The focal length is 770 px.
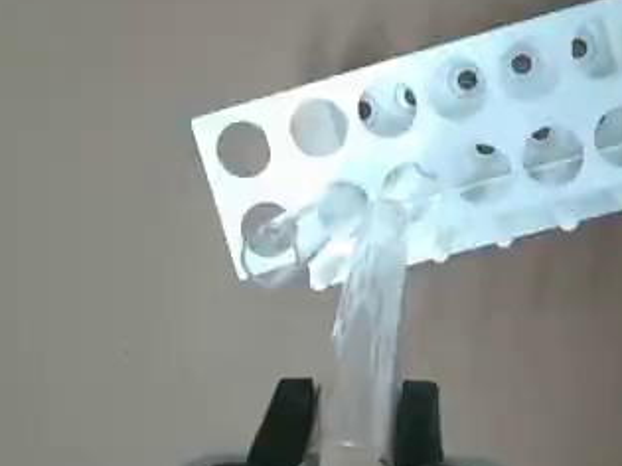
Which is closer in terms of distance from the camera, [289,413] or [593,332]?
[289,413]

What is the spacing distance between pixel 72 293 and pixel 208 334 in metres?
0.082

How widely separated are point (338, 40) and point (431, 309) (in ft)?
0.483

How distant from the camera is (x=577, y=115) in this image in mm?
274

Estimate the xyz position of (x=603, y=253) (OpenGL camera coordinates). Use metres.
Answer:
(0.148, -0.011, -0.375)

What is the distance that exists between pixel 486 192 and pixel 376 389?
16.0cm

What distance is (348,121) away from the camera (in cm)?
29.4

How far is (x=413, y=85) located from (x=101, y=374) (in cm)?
26.9

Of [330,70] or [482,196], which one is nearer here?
[482,196]

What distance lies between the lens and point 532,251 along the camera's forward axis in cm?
38.3

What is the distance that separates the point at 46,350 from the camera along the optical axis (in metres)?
0.463

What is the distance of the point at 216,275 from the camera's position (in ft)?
1.401

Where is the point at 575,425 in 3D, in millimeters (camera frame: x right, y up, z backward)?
(140, -102, -399)

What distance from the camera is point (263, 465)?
0.399 feet

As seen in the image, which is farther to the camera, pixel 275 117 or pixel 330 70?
pixel 330 70

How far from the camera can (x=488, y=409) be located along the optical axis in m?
0.408

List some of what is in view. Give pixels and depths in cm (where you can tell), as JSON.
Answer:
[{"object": "clear test tube", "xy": [362, 342]}, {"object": "white rack", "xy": [498, 135], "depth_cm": 28.2}]

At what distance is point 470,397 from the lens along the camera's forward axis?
0.409 meters
